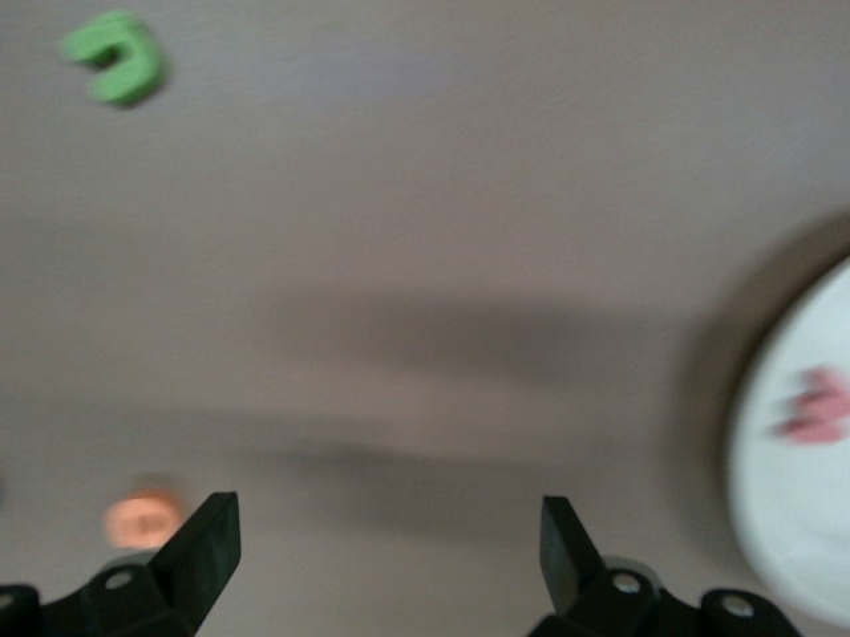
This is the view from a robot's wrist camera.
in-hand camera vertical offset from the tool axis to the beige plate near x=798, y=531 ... 5.0 centimetres down
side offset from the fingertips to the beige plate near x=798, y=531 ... 18.9 centimetres right
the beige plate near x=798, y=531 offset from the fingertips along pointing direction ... 7.3 centimetres
